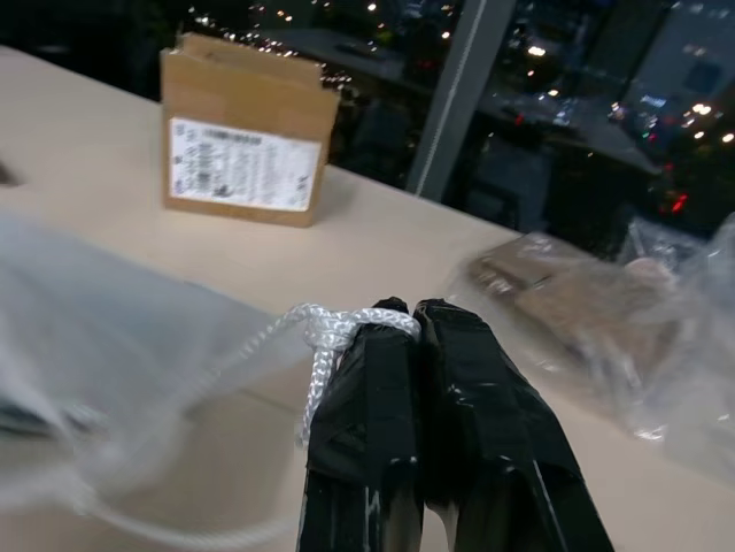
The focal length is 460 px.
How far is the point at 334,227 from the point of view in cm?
45.7

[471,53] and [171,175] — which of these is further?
[471,53]

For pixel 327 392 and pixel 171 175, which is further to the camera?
pixel 171 175

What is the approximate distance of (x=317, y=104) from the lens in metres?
0.375

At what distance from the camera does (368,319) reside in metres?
0.083

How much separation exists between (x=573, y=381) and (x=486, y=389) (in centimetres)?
30.9

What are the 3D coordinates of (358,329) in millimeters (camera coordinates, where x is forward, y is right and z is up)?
(82, -1, -10)

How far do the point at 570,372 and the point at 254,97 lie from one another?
32.5 cm

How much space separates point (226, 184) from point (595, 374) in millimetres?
329

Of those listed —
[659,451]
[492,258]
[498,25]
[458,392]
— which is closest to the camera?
[458,392]

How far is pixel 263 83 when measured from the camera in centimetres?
35.8

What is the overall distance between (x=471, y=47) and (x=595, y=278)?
1.821 ft

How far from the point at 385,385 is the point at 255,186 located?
364 mm

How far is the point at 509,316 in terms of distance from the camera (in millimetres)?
374

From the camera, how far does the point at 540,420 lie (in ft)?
0.199

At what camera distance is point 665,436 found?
0.308 metres

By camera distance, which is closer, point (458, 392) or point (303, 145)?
point (458, 392)

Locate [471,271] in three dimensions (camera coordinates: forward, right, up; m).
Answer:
(0.418, 0.101, 0.005)

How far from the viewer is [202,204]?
15.74 inches

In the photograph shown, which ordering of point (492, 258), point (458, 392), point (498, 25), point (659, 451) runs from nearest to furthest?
point (458, 392), point (659, 451), point (492, 258), point (498, 25)

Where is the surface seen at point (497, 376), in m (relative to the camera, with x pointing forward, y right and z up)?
(0.065, 0.019, -0.014)

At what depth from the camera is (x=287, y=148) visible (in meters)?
0.391
